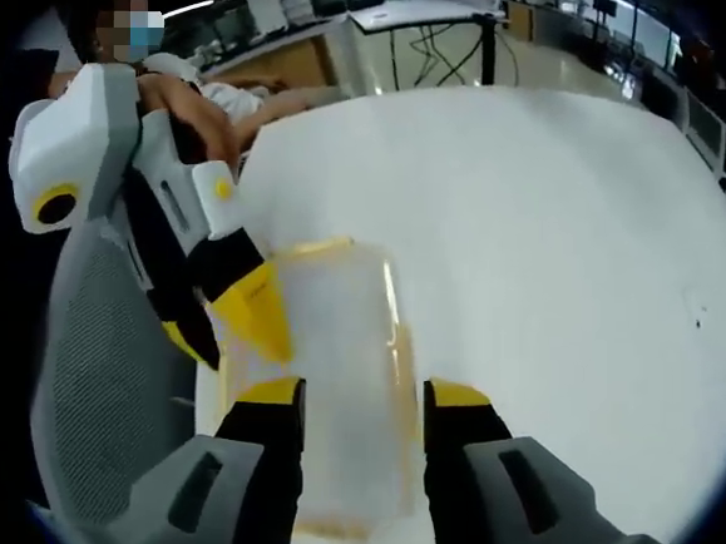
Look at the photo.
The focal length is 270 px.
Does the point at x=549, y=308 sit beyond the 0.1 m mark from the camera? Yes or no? Yes.
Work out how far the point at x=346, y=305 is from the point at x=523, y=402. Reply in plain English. Approximately 0.166 m.
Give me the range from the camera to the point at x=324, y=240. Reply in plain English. Close to 0.261 m.
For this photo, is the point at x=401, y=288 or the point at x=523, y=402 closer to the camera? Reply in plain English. The point at x=523, y=402 sits closer.
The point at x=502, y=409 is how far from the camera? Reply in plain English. Roughly 0.158 m.
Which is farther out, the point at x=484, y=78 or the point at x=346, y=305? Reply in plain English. Probably the point at x=484, y=78.
